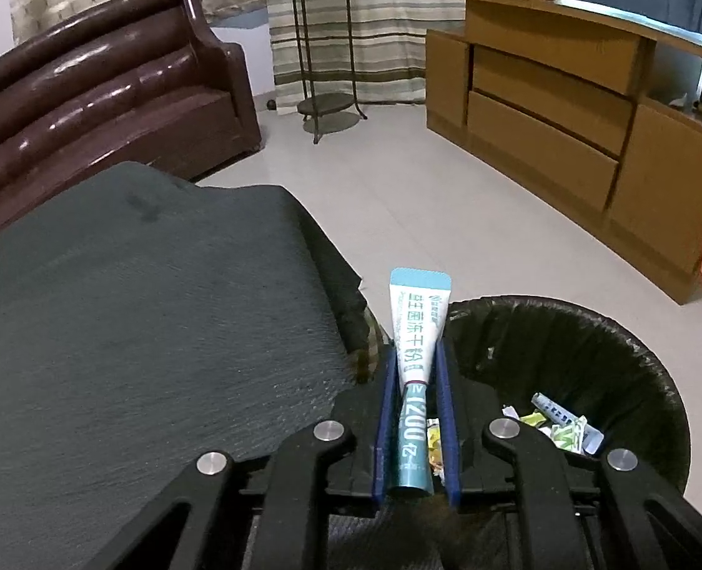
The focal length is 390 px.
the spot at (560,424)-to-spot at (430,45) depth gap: 1012 mm
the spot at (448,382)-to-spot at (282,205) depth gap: 172 mm
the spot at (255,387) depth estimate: 164 mm
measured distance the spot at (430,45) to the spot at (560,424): 1489 mm
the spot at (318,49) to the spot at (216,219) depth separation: 1413 mm
